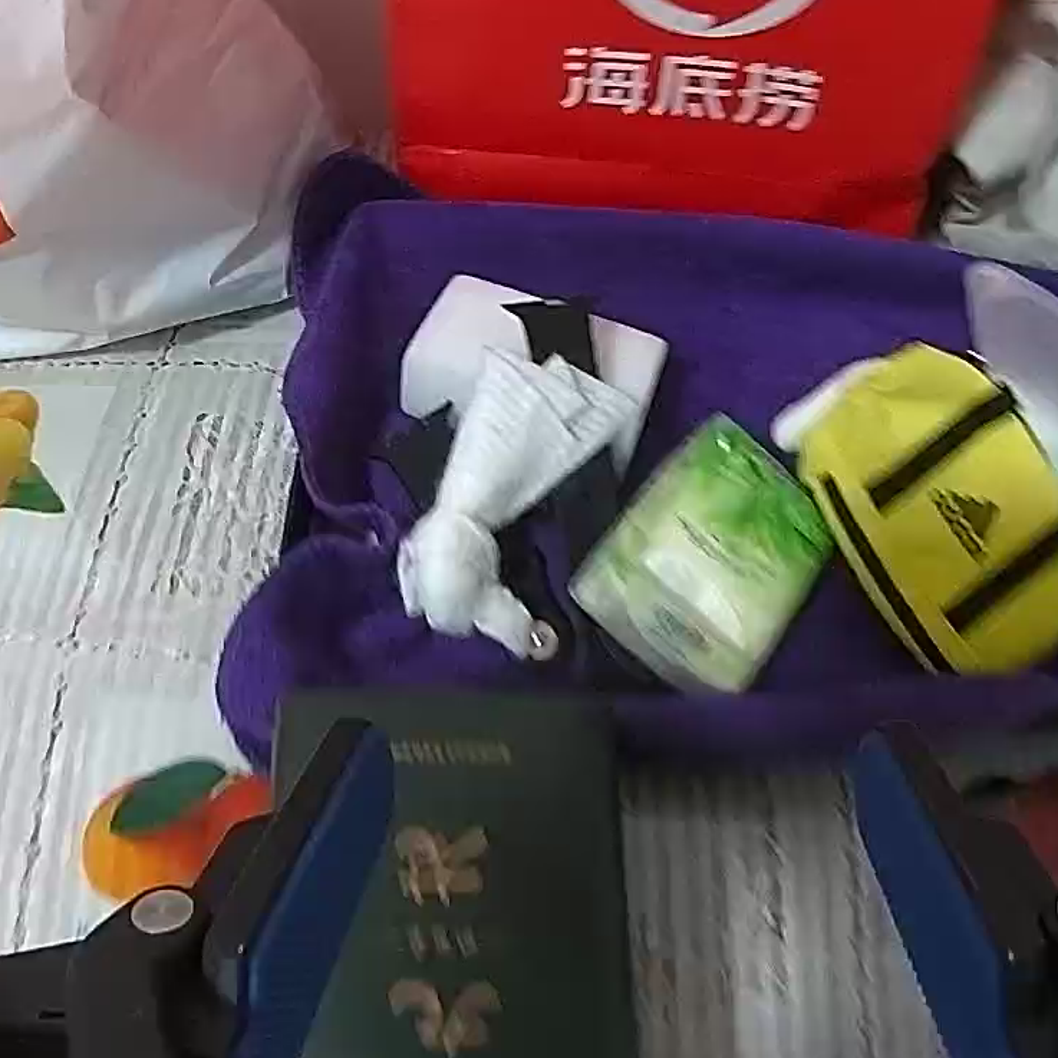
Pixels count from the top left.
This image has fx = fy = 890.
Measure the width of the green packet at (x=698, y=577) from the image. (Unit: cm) Roughly 6 cm.
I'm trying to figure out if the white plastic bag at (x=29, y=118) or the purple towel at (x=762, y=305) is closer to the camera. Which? Pretty sure it's the white plastic bag.
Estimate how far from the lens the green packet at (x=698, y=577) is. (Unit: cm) It's 25 cm away.
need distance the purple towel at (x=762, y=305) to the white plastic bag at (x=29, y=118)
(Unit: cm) Approximately 28 cm.
